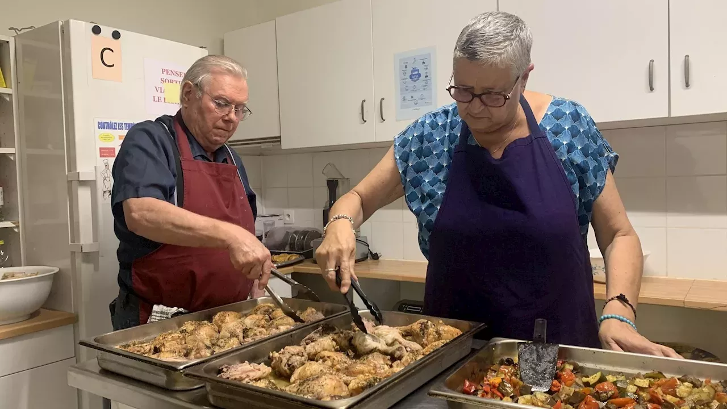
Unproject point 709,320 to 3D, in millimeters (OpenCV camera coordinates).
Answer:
(1560, 524, 2434)

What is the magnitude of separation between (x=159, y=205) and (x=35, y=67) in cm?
138

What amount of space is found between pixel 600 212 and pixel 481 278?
350 mm

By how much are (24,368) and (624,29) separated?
9.12 ft

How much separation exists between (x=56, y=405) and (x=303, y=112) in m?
1.90

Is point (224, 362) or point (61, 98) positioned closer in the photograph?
point (224, 362)

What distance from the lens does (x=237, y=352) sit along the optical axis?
1.07 meters

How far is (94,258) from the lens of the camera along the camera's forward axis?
2.31 meters

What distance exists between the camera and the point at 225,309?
149cm

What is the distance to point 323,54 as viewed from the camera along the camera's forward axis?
121 inches

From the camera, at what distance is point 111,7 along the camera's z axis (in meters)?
3.02

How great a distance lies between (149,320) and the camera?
1628mm

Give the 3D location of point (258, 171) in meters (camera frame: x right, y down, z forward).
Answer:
(-0.76, -0.24, 3.93)

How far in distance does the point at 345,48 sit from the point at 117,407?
90.5 inches

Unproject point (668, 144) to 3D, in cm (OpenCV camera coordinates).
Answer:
(143, -28, 254)

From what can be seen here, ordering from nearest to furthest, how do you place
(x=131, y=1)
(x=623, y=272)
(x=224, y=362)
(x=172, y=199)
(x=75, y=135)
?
(x=224, y=362) → (x=623, y=272) → (x=172, y=199) → (x=75, y=135) → (x=131, y=1)

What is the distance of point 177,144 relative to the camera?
1727mm

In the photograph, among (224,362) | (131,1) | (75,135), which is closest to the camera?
(224,362)

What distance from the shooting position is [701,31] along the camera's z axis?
6.87ft

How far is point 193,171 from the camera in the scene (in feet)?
5.66

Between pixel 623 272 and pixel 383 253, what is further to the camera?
pixel 383 253

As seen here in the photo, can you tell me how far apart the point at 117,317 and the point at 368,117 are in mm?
1672

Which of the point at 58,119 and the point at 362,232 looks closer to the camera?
the point at 58,119
